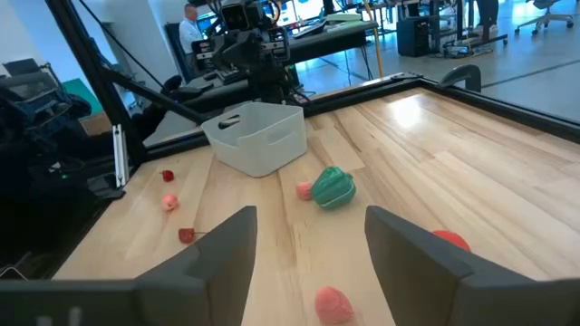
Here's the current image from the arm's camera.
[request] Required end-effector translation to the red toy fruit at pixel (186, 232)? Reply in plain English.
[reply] 5.8 inches left, 6.7 inches down and 9.6 inches forward from the fingertips.
